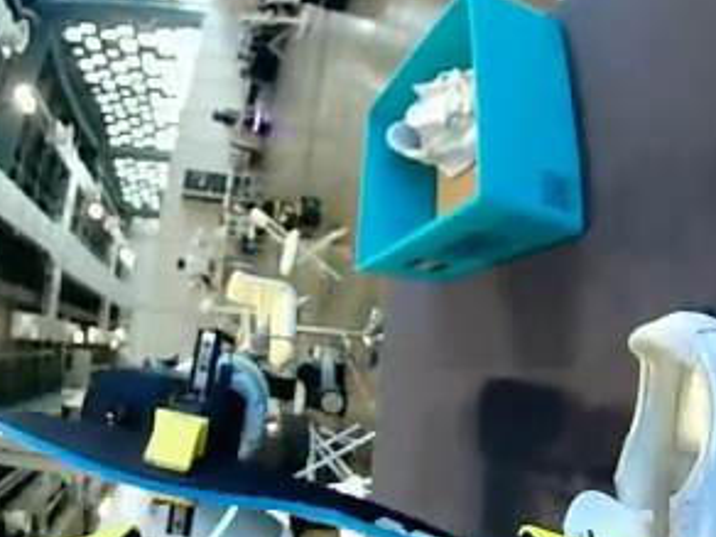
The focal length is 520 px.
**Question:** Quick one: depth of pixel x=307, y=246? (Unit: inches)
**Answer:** Approximately 168.7 inches

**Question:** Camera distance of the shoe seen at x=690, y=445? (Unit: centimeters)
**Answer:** Approximately 30.7 centimeters

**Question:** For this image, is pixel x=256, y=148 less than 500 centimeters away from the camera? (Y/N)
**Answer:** N

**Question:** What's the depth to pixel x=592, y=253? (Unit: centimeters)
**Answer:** Approximately 51.5 centimeters

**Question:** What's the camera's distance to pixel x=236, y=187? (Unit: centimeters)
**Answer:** Approximately 696.6 centimeters

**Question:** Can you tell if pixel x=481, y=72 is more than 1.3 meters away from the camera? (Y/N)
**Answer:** N

